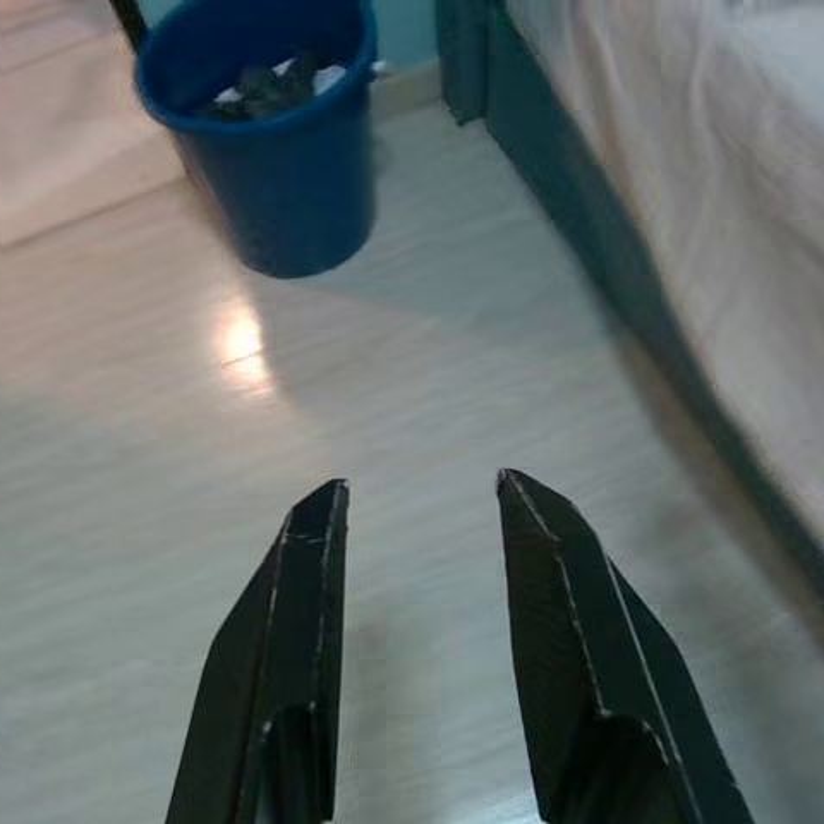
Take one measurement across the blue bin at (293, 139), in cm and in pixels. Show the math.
Physical span ≈ 23.5 cm
Endpoints: (175, 139), (371, 139)
Span in the image = 371 - 175 = 196 px
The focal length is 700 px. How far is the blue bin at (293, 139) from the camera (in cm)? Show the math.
Depth = focal length · physical span / span in the image = 700 · 23.5 / 196 = 83.9 cm
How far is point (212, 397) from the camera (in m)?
0.889
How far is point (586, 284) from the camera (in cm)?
85.9
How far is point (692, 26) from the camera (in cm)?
51.6
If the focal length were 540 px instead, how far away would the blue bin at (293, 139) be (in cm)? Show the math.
Depth = focal length · physical span / span in the image = 540 · 23.5 / 196 = 64.7 cm
